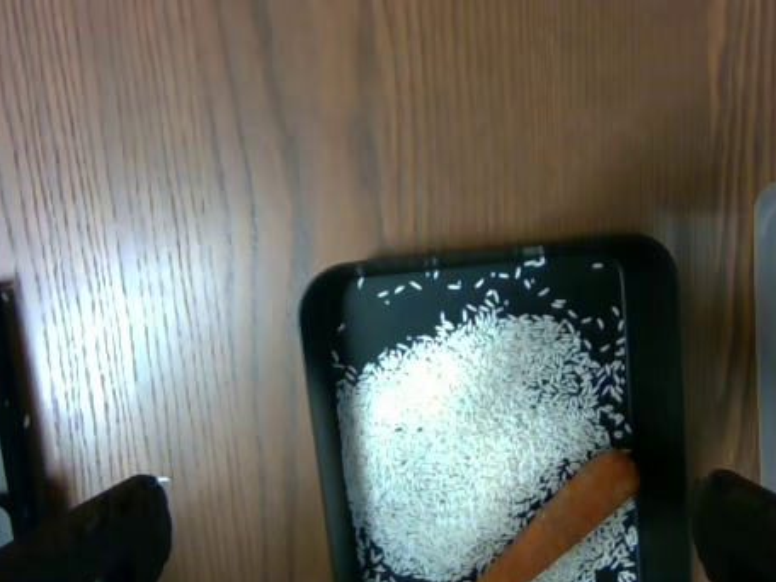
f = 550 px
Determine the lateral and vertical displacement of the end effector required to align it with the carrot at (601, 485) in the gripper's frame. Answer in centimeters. 9.5 centimeters right; 14.6 centimeters down
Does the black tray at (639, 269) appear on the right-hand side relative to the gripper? yes
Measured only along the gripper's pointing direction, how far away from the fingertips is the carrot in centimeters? 15.5 centimeters
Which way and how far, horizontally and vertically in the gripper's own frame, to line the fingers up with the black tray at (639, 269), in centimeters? 11.6 centimeters right; 4.1 centimeters down
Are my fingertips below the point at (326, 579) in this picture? no
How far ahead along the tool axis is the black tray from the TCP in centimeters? 20.8 centimeters
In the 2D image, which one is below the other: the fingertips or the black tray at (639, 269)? the fingertips
